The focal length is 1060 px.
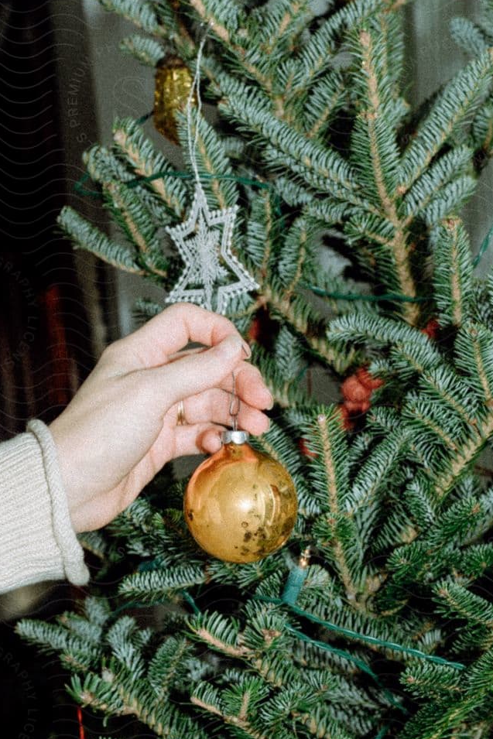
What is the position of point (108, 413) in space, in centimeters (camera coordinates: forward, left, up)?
(65, 9, -3)

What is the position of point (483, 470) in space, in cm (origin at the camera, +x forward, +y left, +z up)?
(78, -17, -8)

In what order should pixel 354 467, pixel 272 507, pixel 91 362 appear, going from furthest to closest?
1. pixel 91 362
2. pixel 354 467
3. pixel 272 507

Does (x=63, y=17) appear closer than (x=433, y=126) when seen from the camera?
No

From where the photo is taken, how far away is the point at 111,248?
811 mm

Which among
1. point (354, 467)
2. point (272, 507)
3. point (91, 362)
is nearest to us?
point (272, 507)

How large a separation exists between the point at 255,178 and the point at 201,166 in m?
0.05

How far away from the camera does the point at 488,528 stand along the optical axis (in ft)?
2.49

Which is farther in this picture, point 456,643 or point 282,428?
point 282,428

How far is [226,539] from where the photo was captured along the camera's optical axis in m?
0.60

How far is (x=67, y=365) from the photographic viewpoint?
1.55 metres

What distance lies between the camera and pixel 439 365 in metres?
0.64

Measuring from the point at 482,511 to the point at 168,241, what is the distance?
335mm

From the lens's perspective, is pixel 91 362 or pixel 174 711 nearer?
pixel 174 711

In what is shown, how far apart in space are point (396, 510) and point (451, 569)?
50 millimetres

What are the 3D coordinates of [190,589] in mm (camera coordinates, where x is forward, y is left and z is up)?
(877, 47, -184)

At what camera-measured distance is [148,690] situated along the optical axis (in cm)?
68

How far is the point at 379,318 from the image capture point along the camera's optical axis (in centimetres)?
69

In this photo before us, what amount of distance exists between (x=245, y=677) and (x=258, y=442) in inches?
6.2

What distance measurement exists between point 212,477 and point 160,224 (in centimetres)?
27

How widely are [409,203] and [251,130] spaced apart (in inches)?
4.5

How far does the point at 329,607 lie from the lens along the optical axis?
0.68m

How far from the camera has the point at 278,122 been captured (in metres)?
0.68
